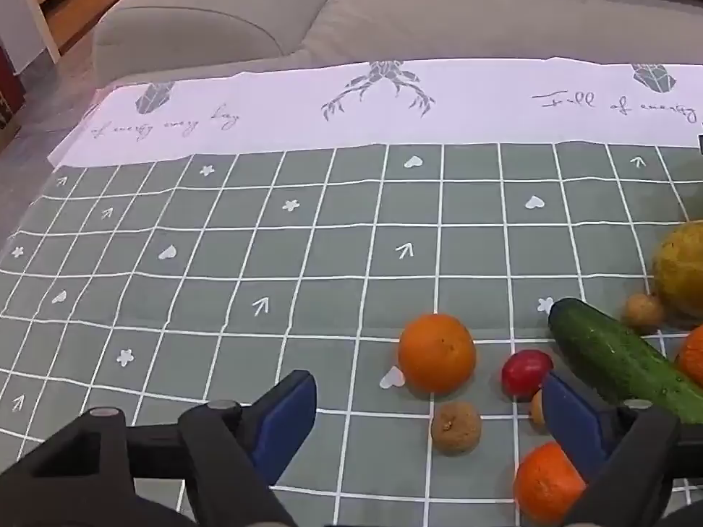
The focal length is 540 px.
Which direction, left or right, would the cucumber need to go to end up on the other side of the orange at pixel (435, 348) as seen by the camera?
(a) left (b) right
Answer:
a
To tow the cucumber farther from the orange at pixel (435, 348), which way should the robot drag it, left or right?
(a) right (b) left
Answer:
a
